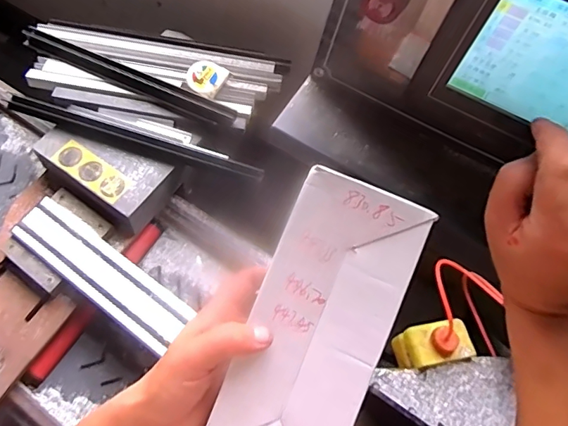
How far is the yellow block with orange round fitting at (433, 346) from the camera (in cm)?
76.7
